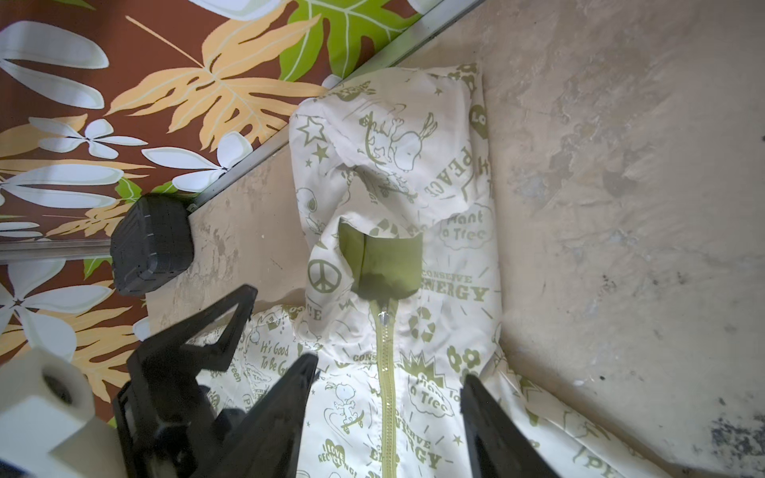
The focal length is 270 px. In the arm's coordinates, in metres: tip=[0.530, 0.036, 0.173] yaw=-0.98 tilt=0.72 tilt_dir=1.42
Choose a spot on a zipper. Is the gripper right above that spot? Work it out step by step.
Zipper: pixel (386, 316)
Spot straight below the gripper: (476, 310)
Offset right in the image ~ -0.088 m
Offset up in the image ~ -0.020 m
Image right, in the arm's axes = (cos(yaw), sin(yaw)) = (cos(-0.98), sin(-0.98)) = (0.557, -0.830)
Image up, in the arm's axes = (-sin(yaw), cos(yaw)) = (0.830, 0.557)
Move = offset right * image right + offset up * image up = -0.088 * (0.557, -0.830) + (-0.020) * (0.830, 0.557) = (-0.066, 0.062) m
Target = tip + move = (0.530, 0.036) + (-0.066, 0.062) = (0.464, 0.098) m
Length of the move = sqrt((-0.066)**2 + 0.062**2) = 0.091 m
Lined up (within 0.02 m)? 0.091 >= 0.02, so no
